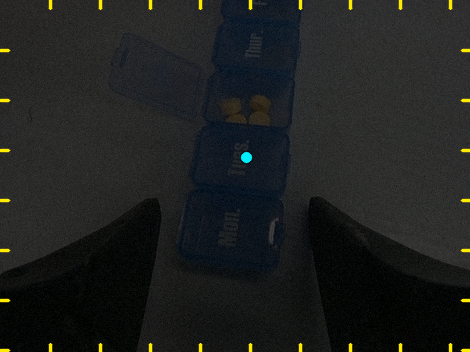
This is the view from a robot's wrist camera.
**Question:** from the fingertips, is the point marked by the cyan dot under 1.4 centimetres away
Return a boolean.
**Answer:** false

